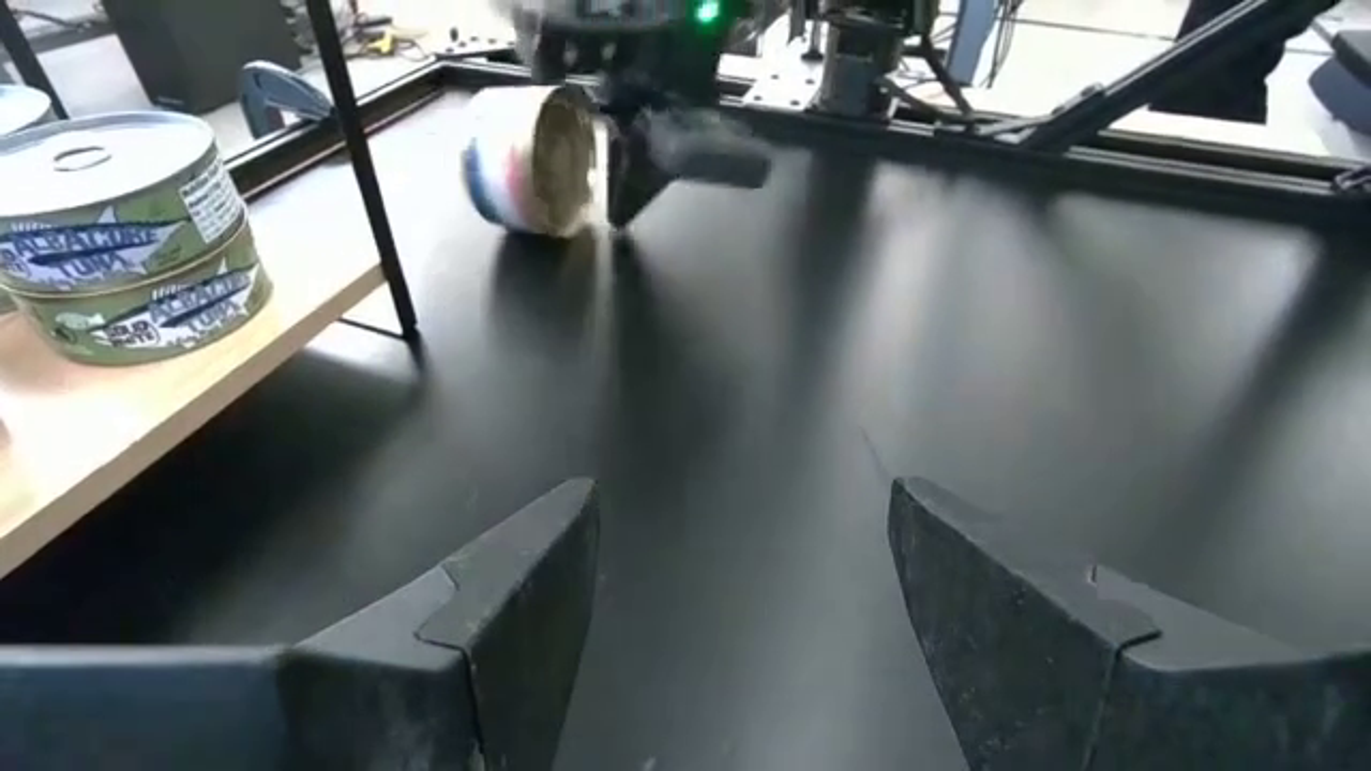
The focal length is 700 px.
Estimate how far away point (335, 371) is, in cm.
32.7
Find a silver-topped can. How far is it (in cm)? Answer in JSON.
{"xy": [121, 202], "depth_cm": 23.1}
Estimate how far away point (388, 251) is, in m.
0.32
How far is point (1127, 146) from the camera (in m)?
0.51
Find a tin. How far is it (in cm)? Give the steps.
Position in the image: (530, 121)
Endpoints: (529, 86), (529, 232)
Apparent size = 232 - 86 = 146 px
Real size: about 7.9 cm
Depth = focal length * real size / apparent size = 700 * 7.9 / 146 = 37.9 cm
